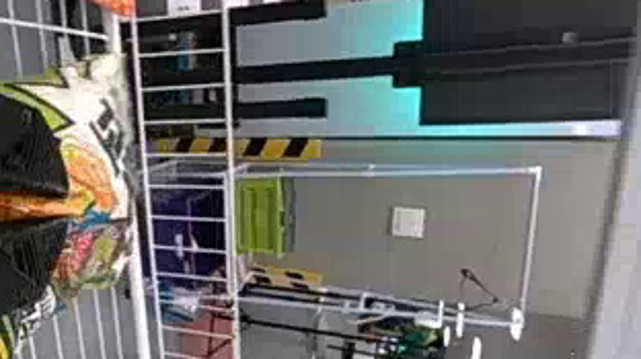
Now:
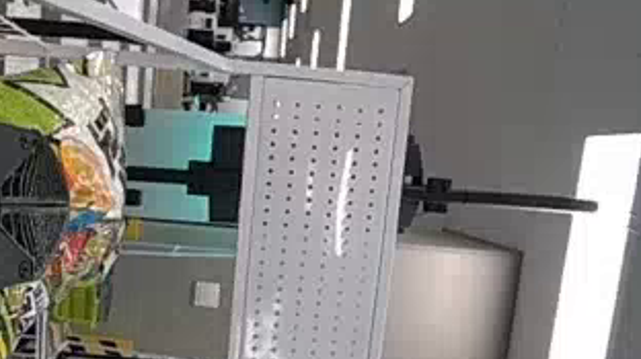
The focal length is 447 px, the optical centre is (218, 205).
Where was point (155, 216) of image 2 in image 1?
[337, 132]
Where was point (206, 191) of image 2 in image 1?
[417, 82]
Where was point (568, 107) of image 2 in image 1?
out of view
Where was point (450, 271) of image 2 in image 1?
out of view
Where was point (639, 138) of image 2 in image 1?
out of view
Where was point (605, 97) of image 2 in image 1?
out of view
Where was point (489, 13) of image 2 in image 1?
out of view
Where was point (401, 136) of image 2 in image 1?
out of view
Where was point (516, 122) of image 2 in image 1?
out of view
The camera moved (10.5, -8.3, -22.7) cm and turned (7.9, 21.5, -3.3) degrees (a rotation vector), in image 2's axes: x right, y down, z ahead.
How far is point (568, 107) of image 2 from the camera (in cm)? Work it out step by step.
In image 1: out of view, so can't triangulate
Depth ≈ 200.8 cm
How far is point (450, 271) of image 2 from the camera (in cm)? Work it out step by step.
In image 1: out of view, so can't triangulate
Depth ≈ 221.2 cm
